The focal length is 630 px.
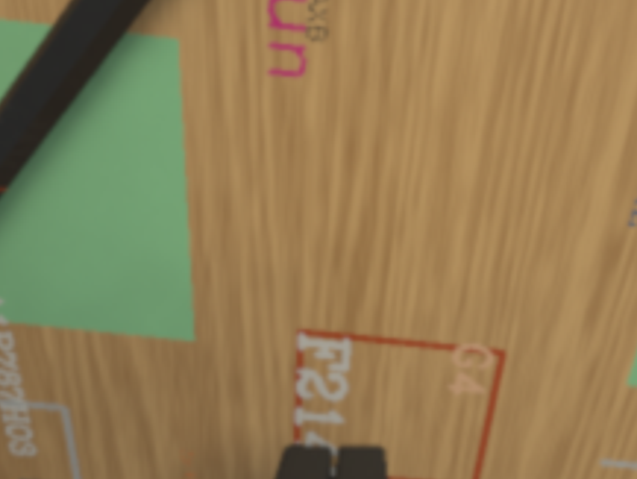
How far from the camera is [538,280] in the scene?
0.130m

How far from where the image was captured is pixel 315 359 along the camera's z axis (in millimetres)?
146

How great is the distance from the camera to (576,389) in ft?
0.459

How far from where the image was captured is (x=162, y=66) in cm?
12.3

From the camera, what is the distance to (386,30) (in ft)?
0.374

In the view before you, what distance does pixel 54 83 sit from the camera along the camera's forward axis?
0.118 meters

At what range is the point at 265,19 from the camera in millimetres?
117

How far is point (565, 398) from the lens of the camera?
14.1cm
